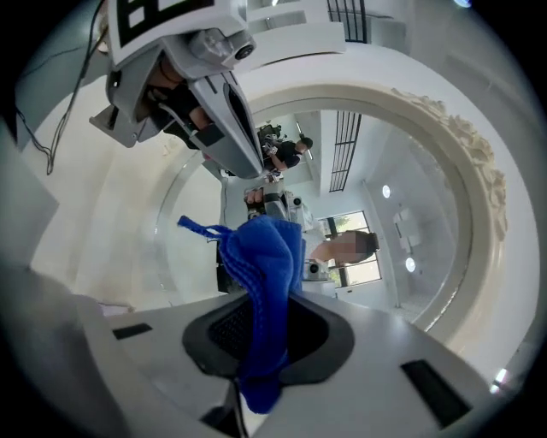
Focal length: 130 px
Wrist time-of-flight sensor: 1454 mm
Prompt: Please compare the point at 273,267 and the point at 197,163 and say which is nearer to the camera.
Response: The point at 273,267

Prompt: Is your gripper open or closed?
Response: Closed, holding something

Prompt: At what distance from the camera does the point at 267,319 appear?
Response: 7.2 centimeters

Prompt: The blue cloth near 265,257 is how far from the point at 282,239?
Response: 1.8 centimeters

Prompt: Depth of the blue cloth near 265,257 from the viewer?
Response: 9.0 centimeters

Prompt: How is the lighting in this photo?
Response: Bright

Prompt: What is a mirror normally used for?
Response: Seeing your reflection

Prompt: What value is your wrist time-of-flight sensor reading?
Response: My wrist time-of-flight sensor reads 1454 mm.

